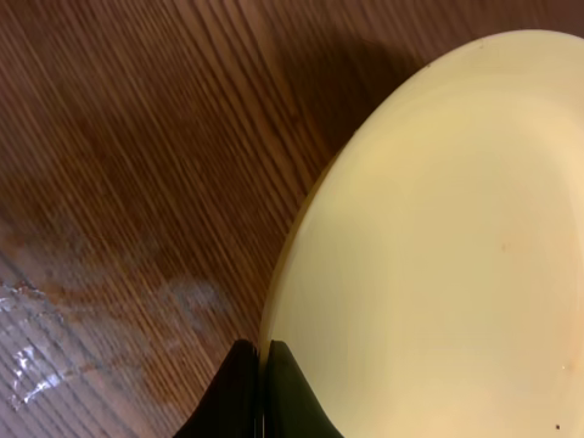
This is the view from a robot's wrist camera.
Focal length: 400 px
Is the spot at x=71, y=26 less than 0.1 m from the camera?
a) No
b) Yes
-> a
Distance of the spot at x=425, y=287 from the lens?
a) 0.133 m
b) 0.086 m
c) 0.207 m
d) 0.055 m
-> a
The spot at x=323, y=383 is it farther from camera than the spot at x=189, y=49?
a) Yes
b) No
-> b
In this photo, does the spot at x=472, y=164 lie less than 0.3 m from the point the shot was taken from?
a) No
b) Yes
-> b
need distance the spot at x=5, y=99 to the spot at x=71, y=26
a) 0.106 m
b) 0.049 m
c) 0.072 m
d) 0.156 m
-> b
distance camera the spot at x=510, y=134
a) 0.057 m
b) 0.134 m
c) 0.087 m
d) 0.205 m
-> b
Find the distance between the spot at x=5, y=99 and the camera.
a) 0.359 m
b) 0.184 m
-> b
